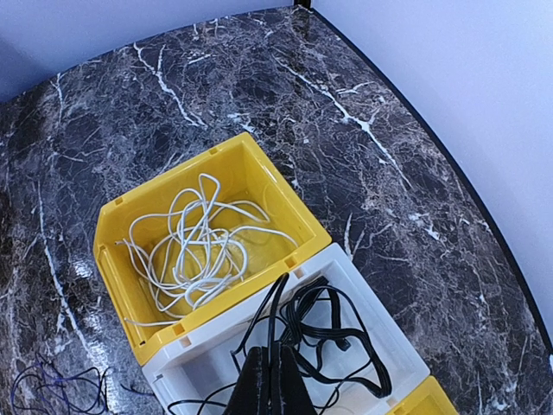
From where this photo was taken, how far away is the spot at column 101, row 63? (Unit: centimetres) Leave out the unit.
43.1
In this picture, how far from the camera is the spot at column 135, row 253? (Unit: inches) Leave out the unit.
10.2
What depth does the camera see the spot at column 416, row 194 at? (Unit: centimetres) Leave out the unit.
31.6
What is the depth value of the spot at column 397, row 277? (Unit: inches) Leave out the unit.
10.7
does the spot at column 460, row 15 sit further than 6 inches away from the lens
Yes
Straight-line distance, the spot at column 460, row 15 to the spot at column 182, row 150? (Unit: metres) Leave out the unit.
0.382
